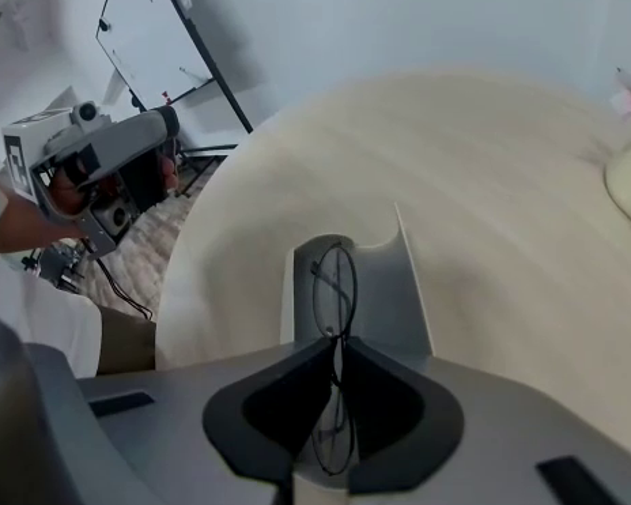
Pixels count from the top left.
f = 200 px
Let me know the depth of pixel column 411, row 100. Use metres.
0.298 metres.
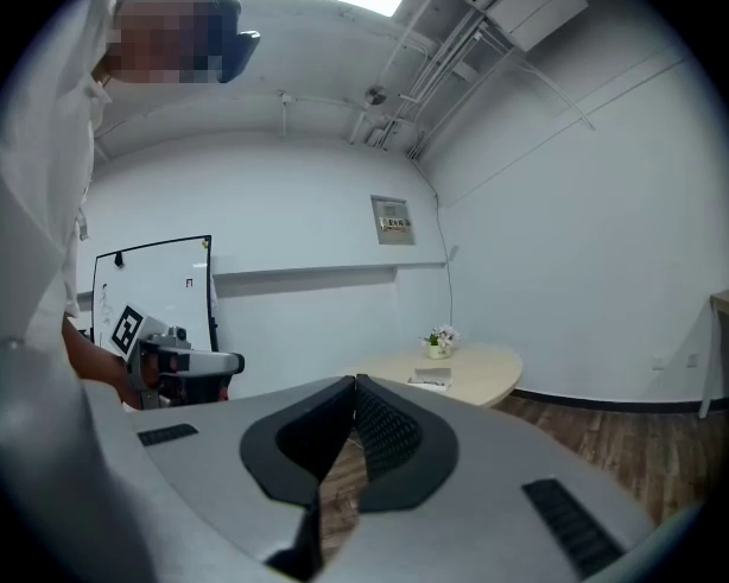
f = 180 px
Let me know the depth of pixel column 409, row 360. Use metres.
1.045 metres.
